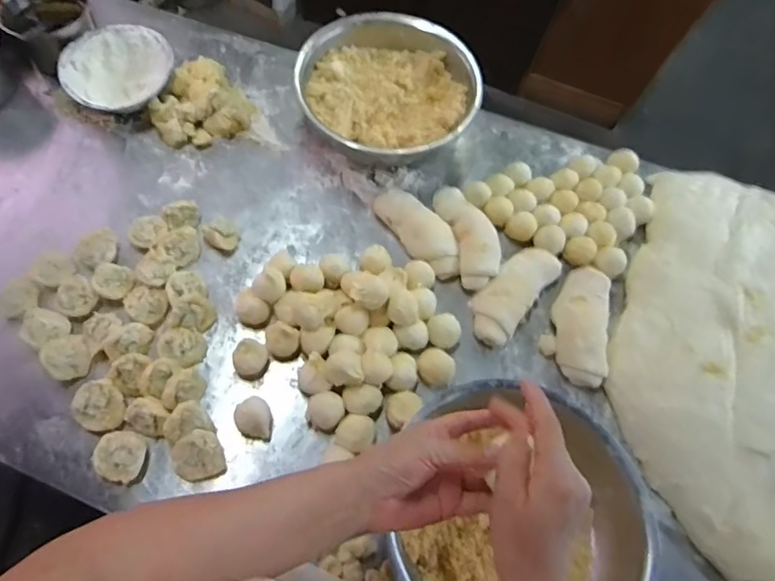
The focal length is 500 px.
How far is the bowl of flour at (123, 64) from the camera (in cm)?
86.3
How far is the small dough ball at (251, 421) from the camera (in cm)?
62.2
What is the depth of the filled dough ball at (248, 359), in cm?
64.8
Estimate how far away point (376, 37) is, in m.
0.756
